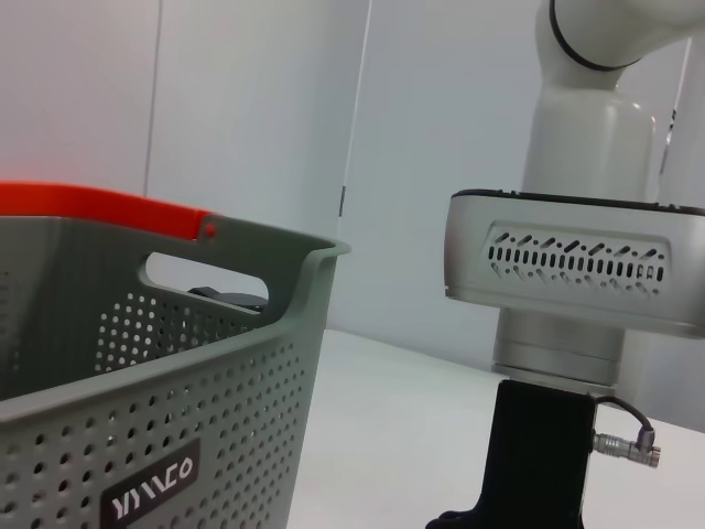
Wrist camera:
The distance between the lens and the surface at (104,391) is 23 cm.
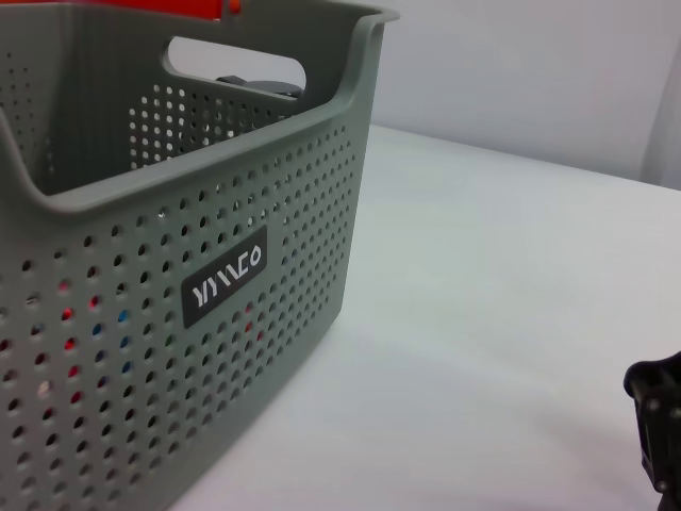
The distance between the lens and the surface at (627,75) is 74 cm.
